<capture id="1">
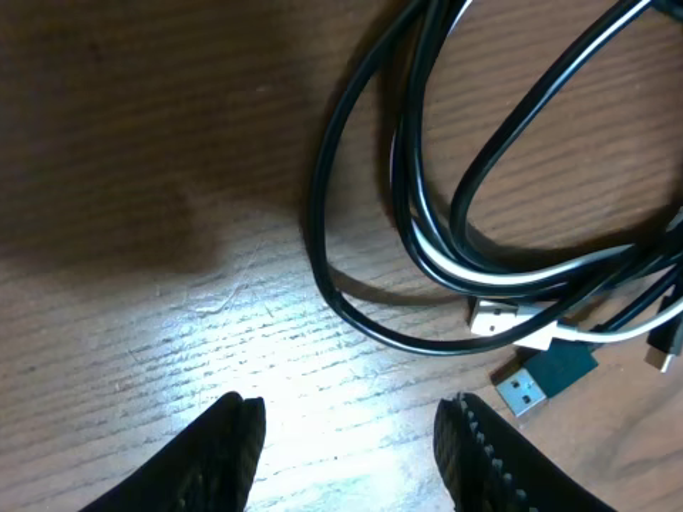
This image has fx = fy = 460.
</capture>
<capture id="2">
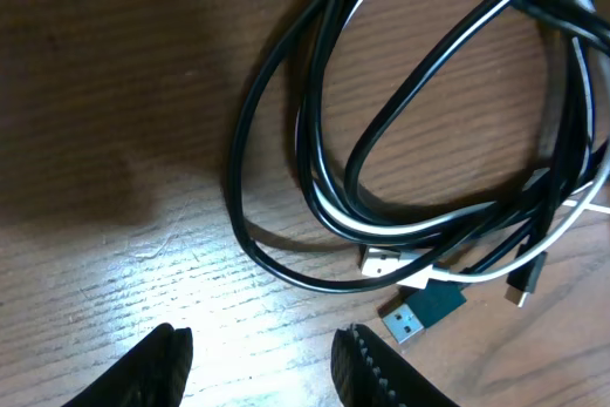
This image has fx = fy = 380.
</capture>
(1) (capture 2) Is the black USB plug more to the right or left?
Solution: right
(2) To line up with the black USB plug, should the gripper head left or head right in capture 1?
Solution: right
